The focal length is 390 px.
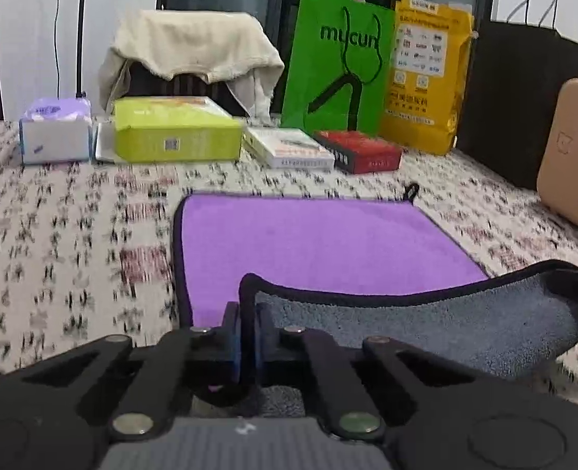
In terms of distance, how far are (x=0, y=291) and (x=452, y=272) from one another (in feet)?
1.26

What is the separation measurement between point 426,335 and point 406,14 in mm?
673

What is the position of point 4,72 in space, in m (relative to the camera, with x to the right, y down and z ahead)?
(-0.983, -0.567, 0.995)

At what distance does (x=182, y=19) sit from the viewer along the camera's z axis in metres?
1.24

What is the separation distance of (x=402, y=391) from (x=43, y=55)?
6.086ft

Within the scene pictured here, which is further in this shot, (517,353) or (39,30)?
(39,30)

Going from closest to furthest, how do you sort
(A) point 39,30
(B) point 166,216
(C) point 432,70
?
(B) point 166,216 < (C) point 432,70 < (A) point 39,30

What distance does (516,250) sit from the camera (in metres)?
0.42

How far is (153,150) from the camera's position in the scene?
18.64 inches

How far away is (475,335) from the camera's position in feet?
0.68

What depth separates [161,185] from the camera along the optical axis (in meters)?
0.42

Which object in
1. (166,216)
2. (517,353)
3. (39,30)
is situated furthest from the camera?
(39,30)

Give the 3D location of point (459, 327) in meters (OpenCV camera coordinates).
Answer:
(0.103, 0.056, 0.212)

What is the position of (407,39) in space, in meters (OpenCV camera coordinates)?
(0.241, -0.378, 0.668)

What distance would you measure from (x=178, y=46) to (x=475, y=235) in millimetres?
1249

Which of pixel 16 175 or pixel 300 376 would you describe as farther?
pixel 16 175

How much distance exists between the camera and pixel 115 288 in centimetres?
25.9

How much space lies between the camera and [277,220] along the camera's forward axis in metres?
0.38

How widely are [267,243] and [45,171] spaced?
30.7 cm

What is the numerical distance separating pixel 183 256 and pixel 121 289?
0.198 ft

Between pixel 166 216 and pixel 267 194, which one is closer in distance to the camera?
pixel 166 216

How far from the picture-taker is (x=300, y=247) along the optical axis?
0.34 metres

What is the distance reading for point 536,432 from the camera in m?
0.05
